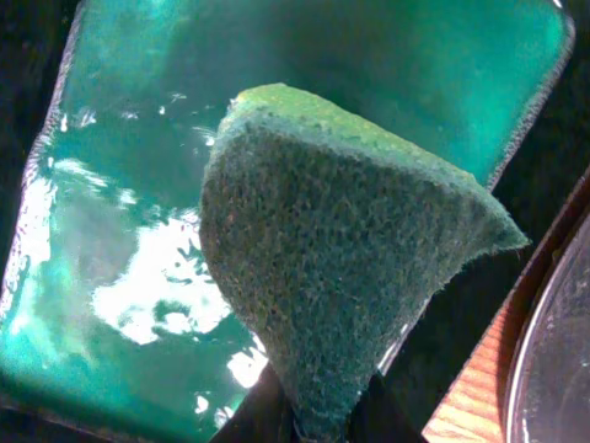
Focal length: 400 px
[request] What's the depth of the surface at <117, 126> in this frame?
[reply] ~6.2 inches
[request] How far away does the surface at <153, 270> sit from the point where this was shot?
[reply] ~6.9 inches
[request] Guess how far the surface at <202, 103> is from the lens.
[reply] ~6.1 inches
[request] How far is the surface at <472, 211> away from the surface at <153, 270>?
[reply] ~5.5 inches
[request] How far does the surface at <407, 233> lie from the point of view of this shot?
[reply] ~2.7 inches
